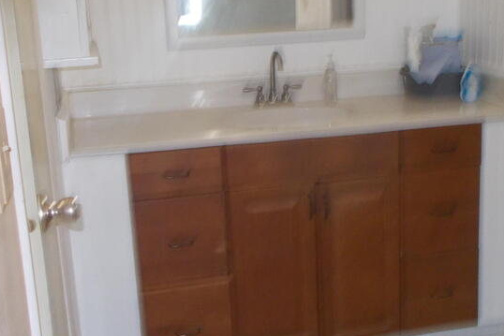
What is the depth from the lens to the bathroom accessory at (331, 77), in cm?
279.5
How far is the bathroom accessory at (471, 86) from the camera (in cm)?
268.8
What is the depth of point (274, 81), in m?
2.628
